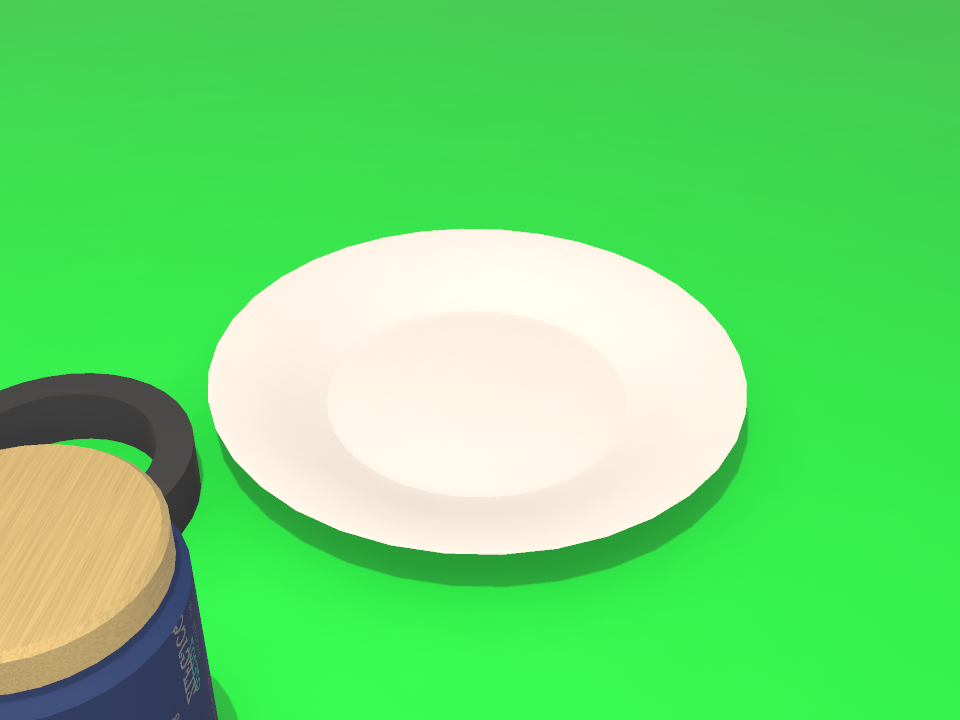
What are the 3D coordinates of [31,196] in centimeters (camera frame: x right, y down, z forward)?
(-25.1, -9.2, 68.7)

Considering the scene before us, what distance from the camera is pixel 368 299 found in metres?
0.59

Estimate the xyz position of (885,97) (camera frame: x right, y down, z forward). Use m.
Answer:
(0.270, -0.175, 0.815)

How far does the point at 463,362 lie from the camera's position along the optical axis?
1.841ft

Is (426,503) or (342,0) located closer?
(426,503)

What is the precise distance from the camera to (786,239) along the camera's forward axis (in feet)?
2.18

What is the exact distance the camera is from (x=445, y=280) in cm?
60.5

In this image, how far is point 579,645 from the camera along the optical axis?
1.422 feet

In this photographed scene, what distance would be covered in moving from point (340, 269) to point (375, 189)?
0.384 ft

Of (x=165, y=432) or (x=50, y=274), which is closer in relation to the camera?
(x=165, y=432)

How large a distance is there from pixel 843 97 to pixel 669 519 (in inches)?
17.24

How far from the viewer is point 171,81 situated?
0.82 m

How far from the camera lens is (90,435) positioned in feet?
1.70

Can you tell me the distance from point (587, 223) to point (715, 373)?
0.17 m

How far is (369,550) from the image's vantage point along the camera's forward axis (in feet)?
1.54

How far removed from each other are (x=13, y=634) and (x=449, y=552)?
179 millimetres

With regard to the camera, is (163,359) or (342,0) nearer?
(163,359)
